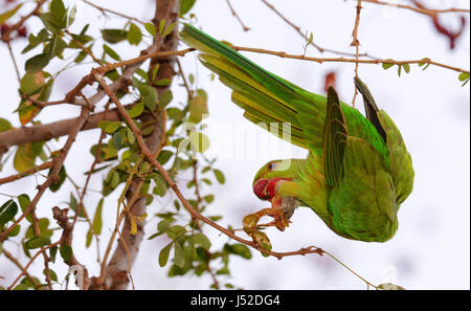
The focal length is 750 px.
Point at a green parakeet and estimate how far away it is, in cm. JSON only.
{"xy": [333, 143], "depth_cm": 60.7}
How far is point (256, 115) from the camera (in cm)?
63.4
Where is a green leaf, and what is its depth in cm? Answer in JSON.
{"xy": [97, 218], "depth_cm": 74.5}
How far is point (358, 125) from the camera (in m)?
0.638
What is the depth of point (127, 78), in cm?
71.5
